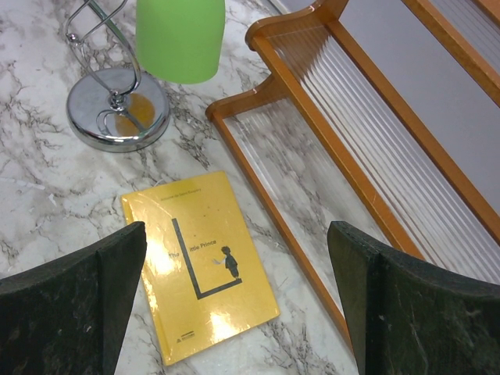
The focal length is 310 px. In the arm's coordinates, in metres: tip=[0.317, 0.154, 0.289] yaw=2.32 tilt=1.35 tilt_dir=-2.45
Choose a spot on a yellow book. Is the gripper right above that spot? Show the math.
Yellow book: at (208, 292)
Where the gripper would land: (193, 295)
Offset right in the picture: about 0.018 m
Offset up in the picture: about 0.003 m
Picture right, in the arm's axes = (cos(yaw), sin(yaw)) = (cos(2.32), sin(2.32)) = (-0.681, 0.732)
Picture up, in the arm's axes = (-sin(yaw), cos(yaw)) = (-0.732, -0.681)
Move = offset right * picture right + offset up * picture up = 0.018 * (-0.681, 0.732) + 0.003 * (-0.732, -0.681) = (-0.014, 0.011) m
Goal = tip + move = (0.317, 0.154) + (-0.014, 0.011) = (0.303, 0.165) m
Distance to move = sqrt((-0.014)^2 + 0.011^2) = 0.018 m
Lined up (within 0.02 m)? 0.018 < 0.02, so yes
